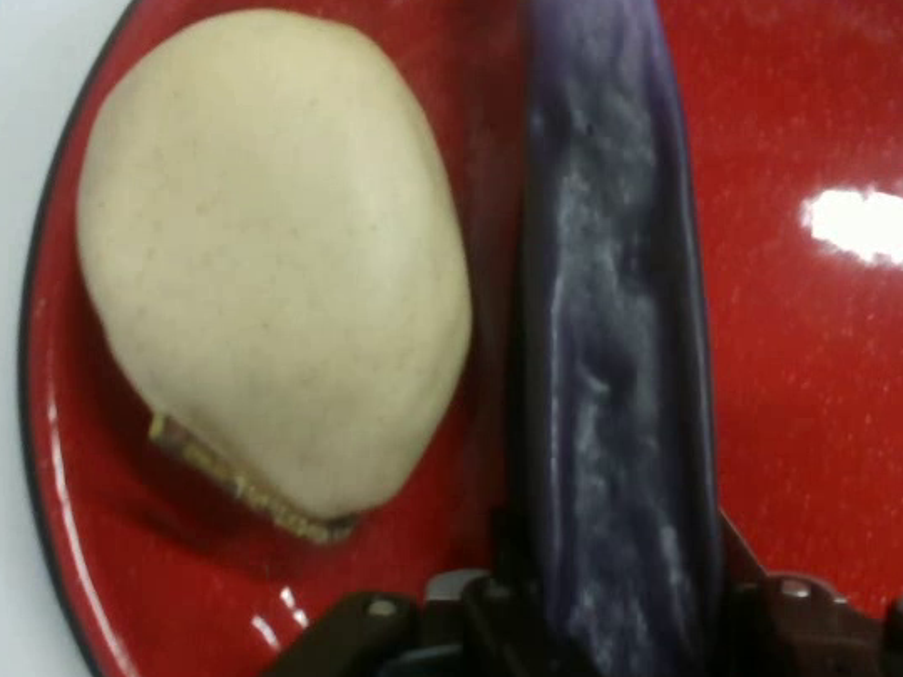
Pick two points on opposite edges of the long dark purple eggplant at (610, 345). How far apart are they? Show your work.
True size ~ 2.9 cm
Edges: (523, 351), (706, 339)
Size in the image = sqrt((706 - 523)**2 + (351 - 339)**2) = 183 px
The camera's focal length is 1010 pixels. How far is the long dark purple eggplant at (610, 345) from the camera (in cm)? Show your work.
Distance from the camera = focal length * true size / size in the image = 1010 * 2.9 / 183 = 16.0 cm
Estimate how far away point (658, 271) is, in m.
0.16
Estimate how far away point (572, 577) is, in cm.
15.0
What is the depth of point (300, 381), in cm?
16.8
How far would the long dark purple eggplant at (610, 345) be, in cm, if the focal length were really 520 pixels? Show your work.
Distance from the camera = focal length * true size / size in the image = 520 * 2.9 / 183 = 8.2 cm
